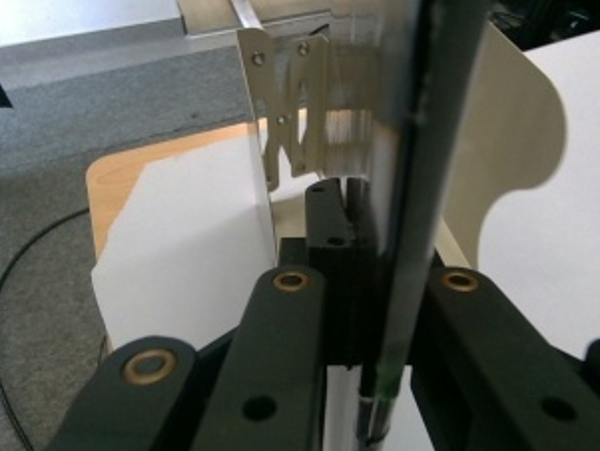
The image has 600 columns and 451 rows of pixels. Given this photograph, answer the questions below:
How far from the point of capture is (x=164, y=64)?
1637 mm

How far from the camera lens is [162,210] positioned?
1.321 ft

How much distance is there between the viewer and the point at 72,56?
165.1cm

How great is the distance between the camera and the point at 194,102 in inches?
59.42

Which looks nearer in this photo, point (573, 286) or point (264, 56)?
point (264, 56)

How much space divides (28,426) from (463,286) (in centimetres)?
107.2

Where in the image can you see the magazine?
[413,172]

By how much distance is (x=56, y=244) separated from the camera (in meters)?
1.157

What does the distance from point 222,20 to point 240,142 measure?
1599mm

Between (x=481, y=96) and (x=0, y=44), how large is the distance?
1.807m

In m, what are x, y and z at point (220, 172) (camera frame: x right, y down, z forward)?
(-0.078, -0.052, 0.430)

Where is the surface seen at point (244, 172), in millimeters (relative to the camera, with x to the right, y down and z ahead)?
(-54, -52, 430)

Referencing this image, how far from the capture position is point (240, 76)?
1.600 m

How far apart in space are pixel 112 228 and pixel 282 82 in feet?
0.671

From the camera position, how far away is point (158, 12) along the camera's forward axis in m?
1.673

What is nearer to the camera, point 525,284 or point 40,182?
point 525,284

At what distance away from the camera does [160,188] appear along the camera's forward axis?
419mm

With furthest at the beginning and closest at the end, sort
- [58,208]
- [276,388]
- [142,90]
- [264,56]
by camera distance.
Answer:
1. [142,90]
2. [58,208]
3. [264,56]
4. [276,388]
